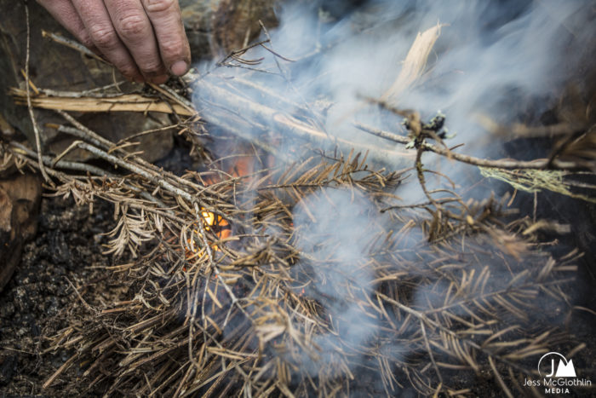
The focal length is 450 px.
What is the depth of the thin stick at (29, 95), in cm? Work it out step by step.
Edge pixels: (24, 3), (50, 184)
Physical size: about 13.8 cm
Size in the image = sqrt((50 - 24)^2 + (184 - 3)^2) = 183 px
Depth = focal length * physical size / size in the image = 450 * 13.8 / 183 = 33.9 cm
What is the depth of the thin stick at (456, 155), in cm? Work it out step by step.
Edge pixels: (355, 125), (591, 167)
Physical size: about 12.1 cm
Size in the image = sqrt((591 - 355)^2 + (167 - 125)^2) = 240 px
Depth = focal length * physical size / size in the image = 450 * 12.1 / 240 = 22.7 cm
